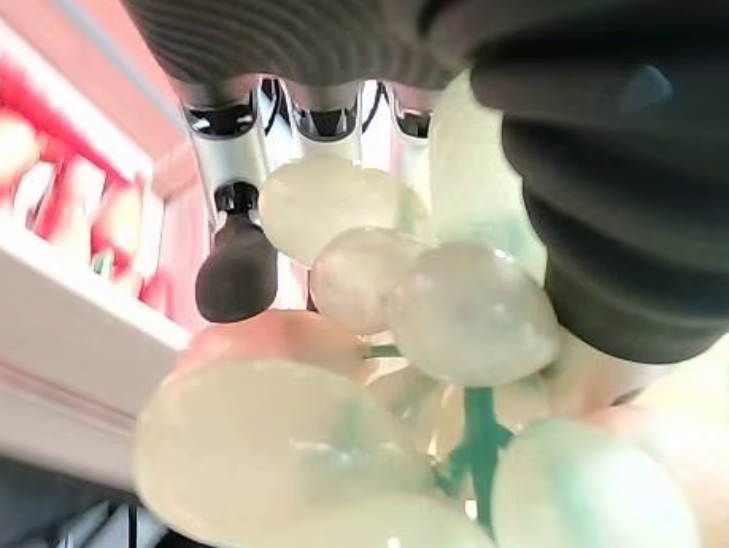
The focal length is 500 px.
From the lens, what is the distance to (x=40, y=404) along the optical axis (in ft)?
0.875

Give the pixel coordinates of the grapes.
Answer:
(461,312)

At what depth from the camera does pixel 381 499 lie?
0.225 feet

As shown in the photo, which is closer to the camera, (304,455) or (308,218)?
(304,455)

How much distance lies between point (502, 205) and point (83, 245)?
0.390 m

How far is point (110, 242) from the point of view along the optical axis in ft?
1.356

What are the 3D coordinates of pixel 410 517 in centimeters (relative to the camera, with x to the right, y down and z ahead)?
(0.6, 3.4, 6.5)

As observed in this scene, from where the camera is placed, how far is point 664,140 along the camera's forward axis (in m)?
0.052

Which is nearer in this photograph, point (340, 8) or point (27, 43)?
point (340, 8)

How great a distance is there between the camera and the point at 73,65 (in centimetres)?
51.8

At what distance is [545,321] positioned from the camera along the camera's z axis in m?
0.070

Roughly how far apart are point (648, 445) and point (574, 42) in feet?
0.169

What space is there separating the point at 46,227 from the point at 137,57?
254 mm

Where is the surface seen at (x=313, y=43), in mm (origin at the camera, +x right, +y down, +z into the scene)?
(-7, -33, 77)

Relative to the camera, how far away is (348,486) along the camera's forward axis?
0.071 m

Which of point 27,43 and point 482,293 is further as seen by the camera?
point 27,43

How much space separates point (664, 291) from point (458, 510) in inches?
1.62

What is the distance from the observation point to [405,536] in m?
0.063
